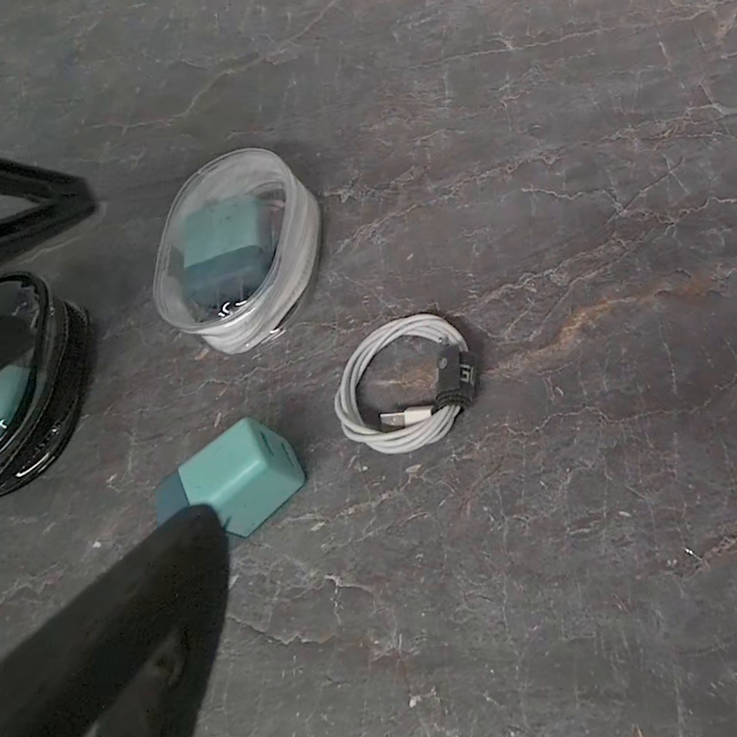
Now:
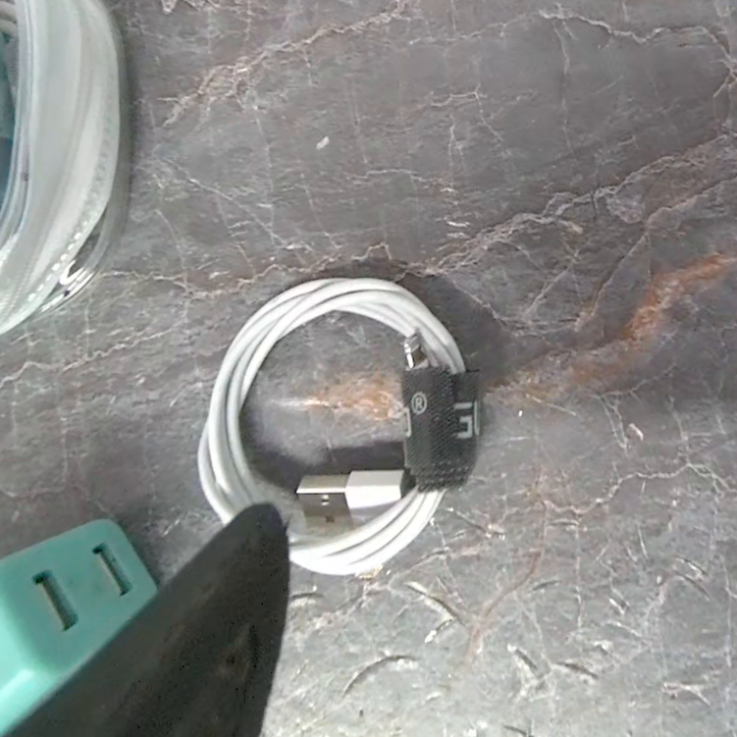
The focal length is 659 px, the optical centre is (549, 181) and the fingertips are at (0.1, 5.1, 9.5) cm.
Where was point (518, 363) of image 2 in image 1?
[498, 358]
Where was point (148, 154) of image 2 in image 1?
[326, 267]
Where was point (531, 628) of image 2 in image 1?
[496, 497]
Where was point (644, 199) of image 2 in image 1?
[569, 274]
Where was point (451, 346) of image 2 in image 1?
[463, 344]
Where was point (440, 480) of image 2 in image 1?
[451, 397]
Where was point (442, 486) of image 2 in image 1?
[453, 404]
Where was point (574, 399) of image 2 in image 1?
[527, 375]
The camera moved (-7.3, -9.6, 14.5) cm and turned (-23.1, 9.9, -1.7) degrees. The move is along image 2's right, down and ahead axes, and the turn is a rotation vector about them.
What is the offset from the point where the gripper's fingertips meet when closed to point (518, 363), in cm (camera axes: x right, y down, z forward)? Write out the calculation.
In image 1: (498, 358)
Lens distortion: small
With the camera's turn undone = (498, 358) rotated by (23.1, -9.9, 1.7) degrees = (381, 85)
Parallax in y = 85 − 363 = -278 px
Pixels from centre = 85 − 181 = -96 px
Depth = (focal length × move down − pixels from centre × move ahead) ÷ parallax = (659 × (-9.6) − (-96) × 14.5) ÷ (-278) = (-6326.4 − (-1392)) ÷ (-278) = -4934.4 ÷ (-278) = 17.7 cm
Right of the camera ≈ -0.8 cm
Down from the camera ≈ 4.6 cm
From the fingertips = (right, down, depth) − fingertips = (-0.8, 4.6, 17.7) − (0.1, 5.1, 9.5) = (-0.9, -0.5, 8.2) cm
If I closed now, would that point be between the fingertips? no
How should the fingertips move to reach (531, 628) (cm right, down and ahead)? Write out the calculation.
In image 1: (496, 497)
Lens distortion: small
With the camera's turn undone = (496, 497) rotated by (23.1, -9.9, 1.7) degrees = (383, 211)
Parallax in y = 211 − 628 = -417 px
Pixels from centre = 211 − 181 = 30 px
Depth = (focal length × move down − pixels from centre × move ahead) ÷ parallax = (659 × (-9.6) − 30 × 14.5) ÷ (-417) = (-6326.4 − 435) ÷ (-417) = -6761.4 ÷ (-417) = 16.2 cm
Right of the camera ≈ -0.4 cm
Down from the camera ≈ 10.3 cm
From the fingertips = (right, down, depth) − fingertips = (-0.4, 10.3, 16.2) − (0.1, 5.1, 9.5) = (-0.5, 5.2, 6.7) cm
If I closed now, would that point be between the fingertips? no
